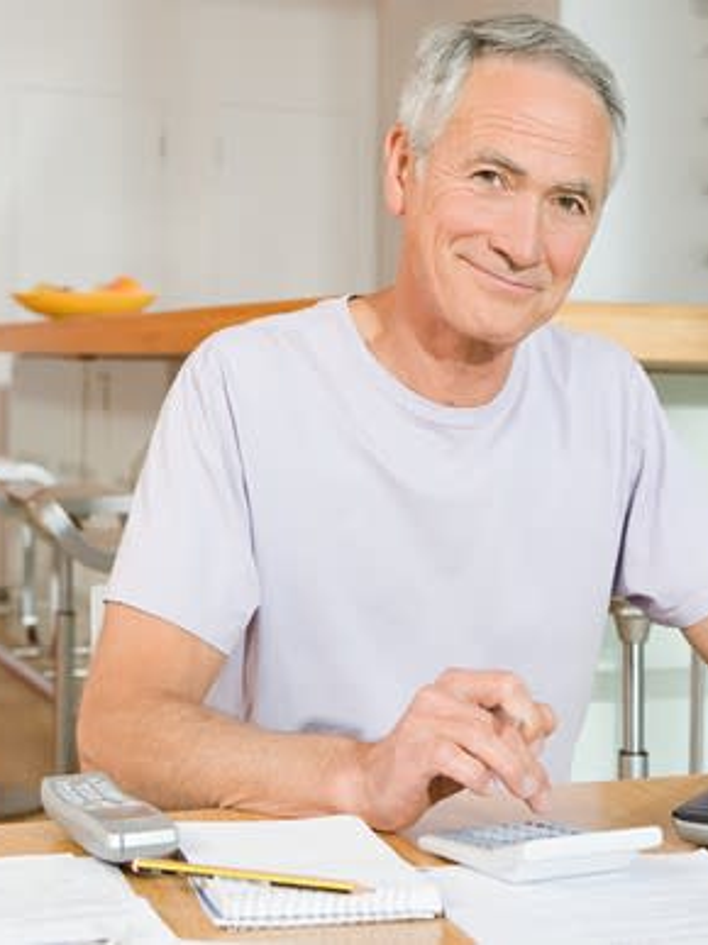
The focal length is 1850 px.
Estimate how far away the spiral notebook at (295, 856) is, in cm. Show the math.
Edge pixels: (194, 887), (432, 881)
Physical size across the view ≈ 13.0 cm
Apparent size = √((432 − 194)² + (887 − 881)²) = 238 px
Depth = focal length × physical size / apparent size = 1850 × 13.0 / 238 = 101.1 cm
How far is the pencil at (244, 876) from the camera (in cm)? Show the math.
Edge pixels: (129, 864), (362, 886)
Physical size across the view ≈ 12.3 cm
Apparent size = √((362 − 129)² + (886 − 864)²) = 234 px
Depth = focal length × physical size / apparent size = 1850 × 12.3 / 234 = 97.2 cm
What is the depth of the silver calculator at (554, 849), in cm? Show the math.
Edge pixels: (416, 843), (662, 843)
Physical size across the view ≈ 13.8 cm
Apparent size = 662 − 416 = 246 px
Depth = focal length × physical size / apparent size = 1850 × 13.8 / 246 = 103.8 cm
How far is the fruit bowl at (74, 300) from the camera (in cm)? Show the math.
Edge pixels: (13, 301), (150, 305)
Physical size across the view ≈ 33.5 cm
Apparent size = √((150 − 13)² + (305 − 301)²) = 137 px
Depth = focal length × physical size / apparent size = 1850 × 33.5 / 137 = 452.4 cm
